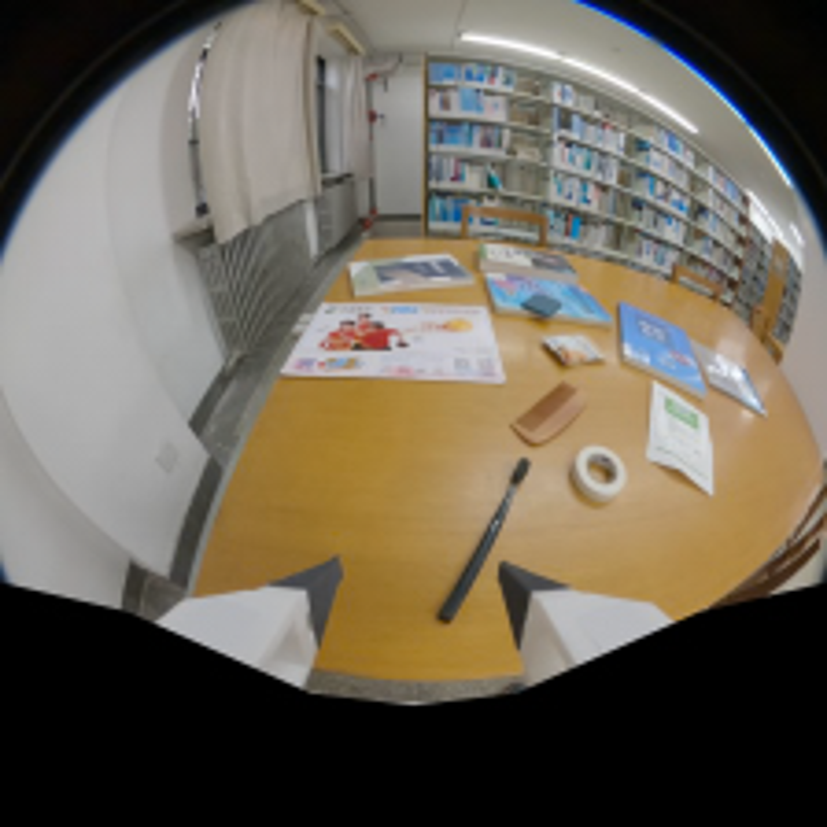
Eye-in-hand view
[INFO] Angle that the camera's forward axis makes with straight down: 44 deg
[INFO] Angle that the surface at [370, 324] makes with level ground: 1 deg
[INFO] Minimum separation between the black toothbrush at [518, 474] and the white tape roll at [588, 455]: 5.0 centimeters
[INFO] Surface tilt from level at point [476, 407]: 0 deg
